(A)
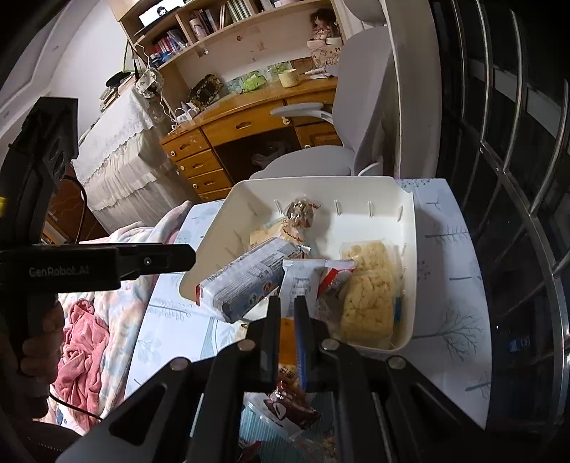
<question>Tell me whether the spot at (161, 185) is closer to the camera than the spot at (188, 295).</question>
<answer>Nope.</answer>
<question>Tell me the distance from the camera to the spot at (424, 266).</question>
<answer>291 mm.</answer>
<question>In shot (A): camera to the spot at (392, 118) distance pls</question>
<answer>421 mm.</answer>
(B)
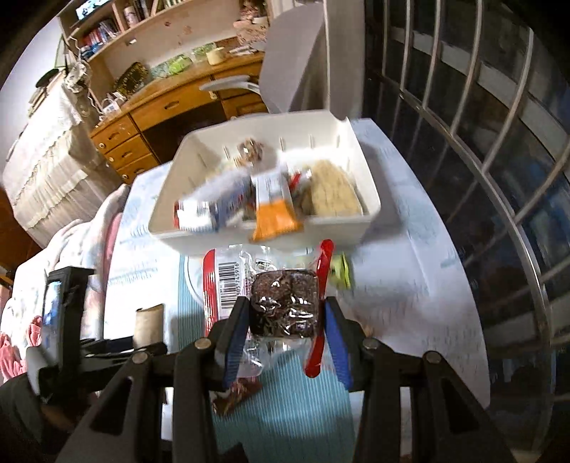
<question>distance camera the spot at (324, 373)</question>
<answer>241 mm.</answer>
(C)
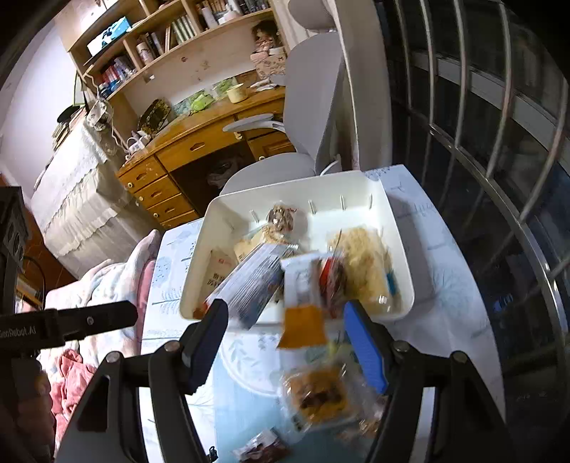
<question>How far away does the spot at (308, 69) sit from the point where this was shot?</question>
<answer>510 mm.</answer>
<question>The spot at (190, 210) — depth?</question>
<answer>1362 mm.</answer>
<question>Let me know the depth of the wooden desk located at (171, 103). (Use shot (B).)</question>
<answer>849 mm.</answer>
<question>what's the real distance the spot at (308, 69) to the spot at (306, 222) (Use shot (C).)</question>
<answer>498 mm.</answer>
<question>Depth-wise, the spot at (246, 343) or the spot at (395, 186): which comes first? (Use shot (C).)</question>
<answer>The spot at (246, 343).</answer>
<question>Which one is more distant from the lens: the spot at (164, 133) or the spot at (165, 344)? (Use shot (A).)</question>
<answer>The spot at (164, 133).</answer>
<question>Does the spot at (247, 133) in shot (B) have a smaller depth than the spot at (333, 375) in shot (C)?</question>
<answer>Nope.</answer>
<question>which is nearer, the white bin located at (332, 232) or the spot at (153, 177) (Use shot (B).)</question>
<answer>The white bin located at (332, 232).</answer>
